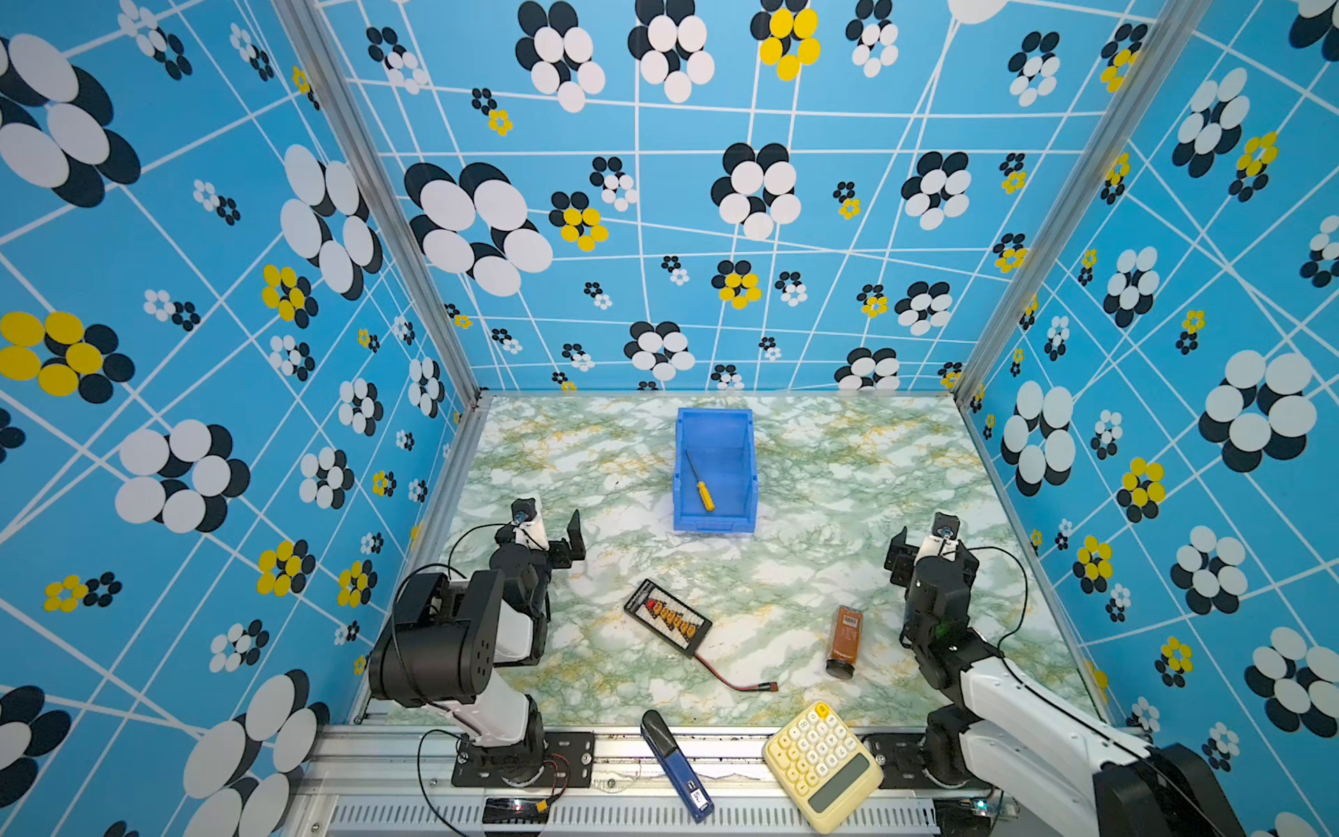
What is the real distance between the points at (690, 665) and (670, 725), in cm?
9.2
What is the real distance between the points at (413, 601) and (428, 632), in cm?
4.5
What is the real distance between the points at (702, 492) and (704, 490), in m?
0.004
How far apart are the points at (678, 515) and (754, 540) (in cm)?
16.2
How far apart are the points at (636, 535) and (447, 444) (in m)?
0.52
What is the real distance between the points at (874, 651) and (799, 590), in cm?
15.3
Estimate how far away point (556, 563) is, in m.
0.84
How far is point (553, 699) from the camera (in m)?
0.81
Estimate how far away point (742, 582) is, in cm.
92.9
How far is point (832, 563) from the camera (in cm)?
95.5
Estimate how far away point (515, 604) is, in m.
0.72
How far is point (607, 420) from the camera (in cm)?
118.0
